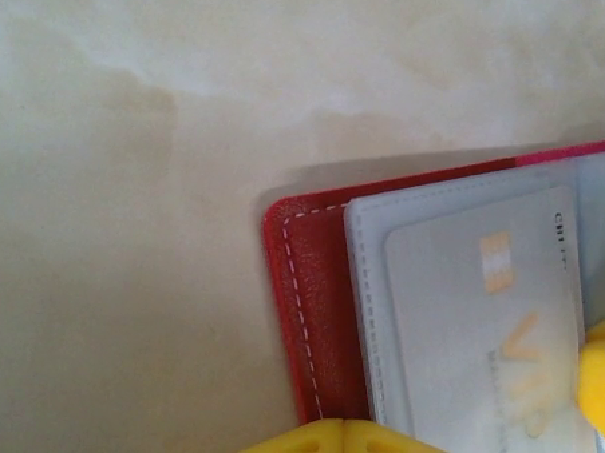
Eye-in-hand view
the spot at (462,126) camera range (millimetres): 109
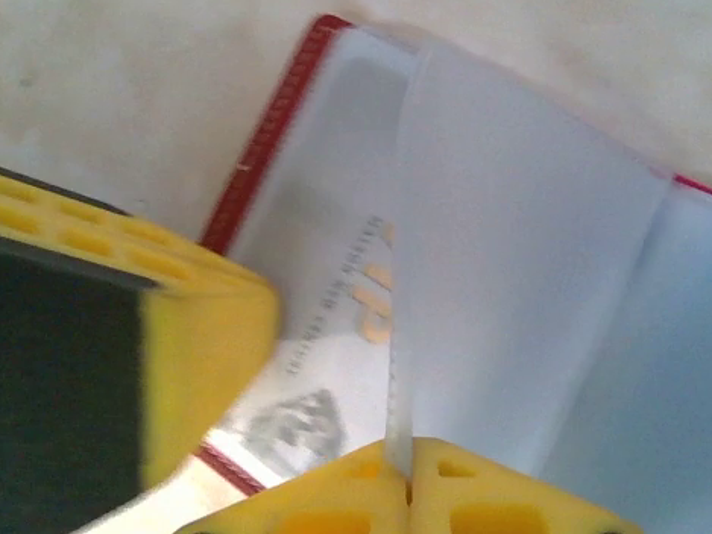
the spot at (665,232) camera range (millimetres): 112
